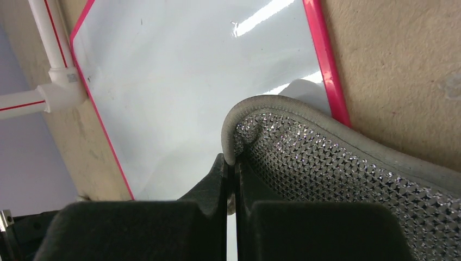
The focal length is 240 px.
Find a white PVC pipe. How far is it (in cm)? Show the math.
Position in the image: (60, 62)
Edges: (41, 36), (63, 29)
Size in the image = sqrt((63 - 41)^2 + (36 - 29)^2) = 23 px
Actual size: about 2.6 cm
Depth = focal length * actual size / size in the image = 240 * 2.6 / 23 = 27.1 cm
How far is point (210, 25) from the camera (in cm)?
14.0
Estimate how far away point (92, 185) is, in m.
0.47
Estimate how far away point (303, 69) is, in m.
0.11
